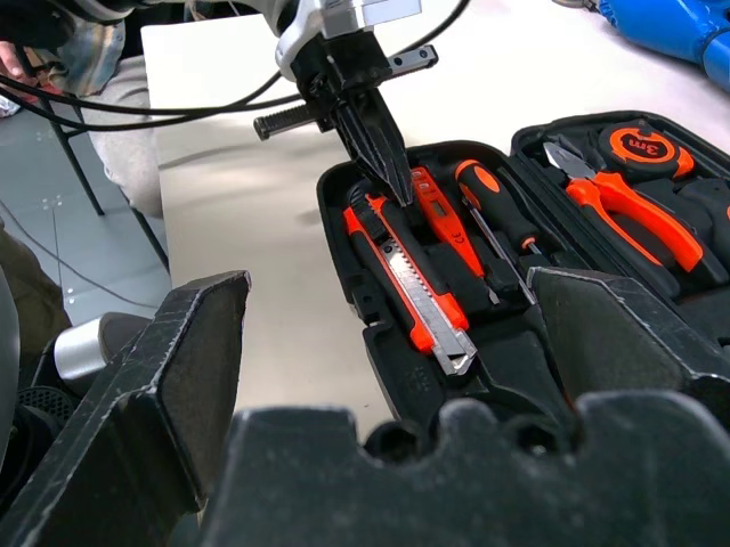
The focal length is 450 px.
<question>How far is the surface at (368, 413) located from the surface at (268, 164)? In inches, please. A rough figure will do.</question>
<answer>8 in</answer>
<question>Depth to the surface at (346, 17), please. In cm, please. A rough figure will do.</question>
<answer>22 cm</answer>
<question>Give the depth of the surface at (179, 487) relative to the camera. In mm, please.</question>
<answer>63 mm</answer>
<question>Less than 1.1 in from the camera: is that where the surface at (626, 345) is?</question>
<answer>No</answer>
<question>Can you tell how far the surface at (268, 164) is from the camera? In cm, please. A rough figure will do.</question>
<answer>35 cm</answer>
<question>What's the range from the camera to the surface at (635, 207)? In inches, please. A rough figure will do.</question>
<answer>11 in</answer>
